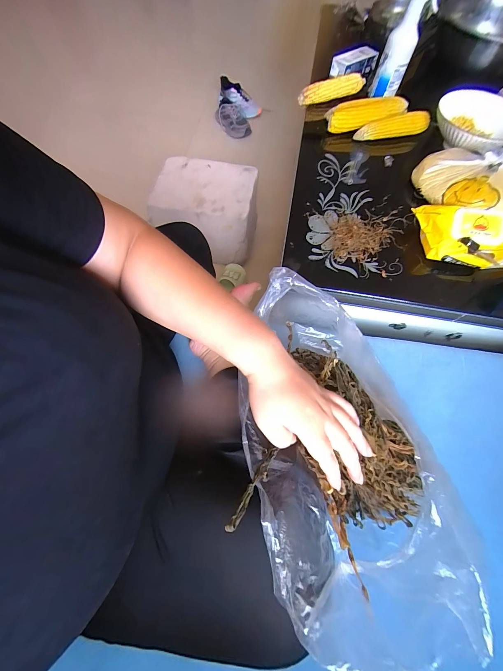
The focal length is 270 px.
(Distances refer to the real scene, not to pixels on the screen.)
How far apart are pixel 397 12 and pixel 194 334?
1.224 meters

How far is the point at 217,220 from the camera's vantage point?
857 mm

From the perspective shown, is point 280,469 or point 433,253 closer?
point 280,469

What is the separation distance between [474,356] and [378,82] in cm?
70.6

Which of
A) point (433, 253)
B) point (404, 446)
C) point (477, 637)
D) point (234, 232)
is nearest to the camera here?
point (477, 637)

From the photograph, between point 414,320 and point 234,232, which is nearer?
point 414,320

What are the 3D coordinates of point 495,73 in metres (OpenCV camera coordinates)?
(0.728, -0.782, 0.797)

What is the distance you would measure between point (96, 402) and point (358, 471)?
0.251 m

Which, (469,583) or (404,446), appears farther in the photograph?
(404,446)

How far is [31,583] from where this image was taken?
0.468 ft

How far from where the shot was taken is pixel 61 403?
0.173m

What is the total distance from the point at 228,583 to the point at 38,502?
0.679 ft

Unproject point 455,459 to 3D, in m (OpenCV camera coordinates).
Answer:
(0.329, 0.199, 0.430)

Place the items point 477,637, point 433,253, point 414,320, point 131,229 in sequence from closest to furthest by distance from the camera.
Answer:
point 477,637
point 131,229
point 433,253
point 414,320

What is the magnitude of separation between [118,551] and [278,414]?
0.527 ft

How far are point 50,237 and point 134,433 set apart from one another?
0.565 feet

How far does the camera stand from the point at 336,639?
21.2 cm

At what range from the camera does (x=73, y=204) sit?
0.731ft

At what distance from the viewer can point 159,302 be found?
0.289 metres

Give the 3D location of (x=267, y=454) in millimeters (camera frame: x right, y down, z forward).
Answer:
(18, 135, 304)

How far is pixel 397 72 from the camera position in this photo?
2.144ft

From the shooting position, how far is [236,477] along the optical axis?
303mm

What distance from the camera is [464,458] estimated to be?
429 millimetres
